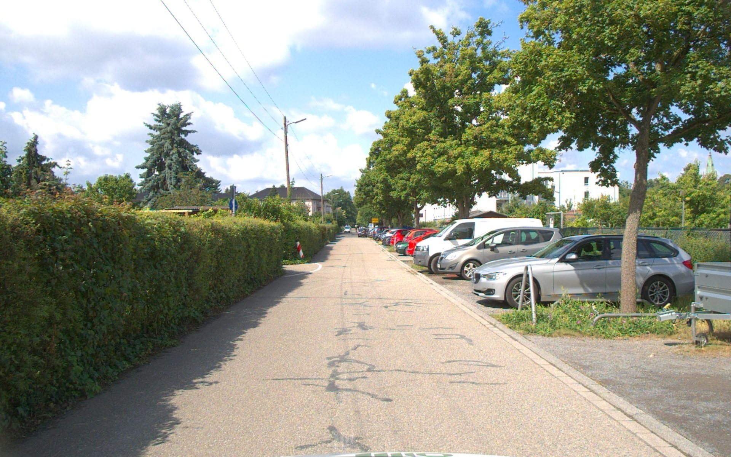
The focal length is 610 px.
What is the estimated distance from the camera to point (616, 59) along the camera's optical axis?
871 centimetres

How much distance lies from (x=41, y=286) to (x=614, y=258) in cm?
1040

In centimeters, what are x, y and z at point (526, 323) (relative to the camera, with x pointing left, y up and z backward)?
(-249, -151, -986)

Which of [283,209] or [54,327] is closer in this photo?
[54,327]

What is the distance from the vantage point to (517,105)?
10921mm

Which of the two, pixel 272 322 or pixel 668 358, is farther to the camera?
pixel 272 322

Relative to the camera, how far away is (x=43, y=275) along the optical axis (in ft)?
16.9

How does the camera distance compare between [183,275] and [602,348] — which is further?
[183,275]

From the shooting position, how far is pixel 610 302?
36.0 ft

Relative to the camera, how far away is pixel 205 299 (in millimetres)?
10062

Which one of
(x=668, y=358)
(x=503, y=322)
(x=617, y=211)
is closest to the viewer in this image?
(x=668, y=358)

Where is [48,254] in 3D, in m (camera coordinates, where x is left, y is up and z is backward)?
(2.68, -0.23, -5.11)

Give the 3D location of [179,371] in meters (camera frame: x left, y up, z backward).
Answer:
(2.06, -1.50, -6.61)

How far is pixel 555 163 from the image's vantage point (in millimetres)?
23532

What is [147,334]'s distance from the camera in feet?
25.8

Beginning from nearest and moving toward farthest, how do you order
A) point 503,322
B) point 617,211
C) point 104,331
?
point 104,331 → point 503,322 → point 617,211

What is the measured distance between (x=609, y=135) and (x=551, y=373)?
8007mm

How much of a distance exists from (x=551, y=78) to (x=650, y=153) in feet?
13.7

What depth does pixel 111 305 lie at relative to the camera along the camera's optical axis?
6090 millimetres

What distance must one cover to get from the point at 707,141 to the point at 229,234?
8620 millimetres

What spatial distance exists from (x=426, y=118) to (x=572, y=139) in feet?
36.9

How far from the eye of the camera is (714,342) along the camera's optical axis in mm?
8230

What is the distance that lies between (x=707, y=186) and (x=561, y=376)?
25.4 meters
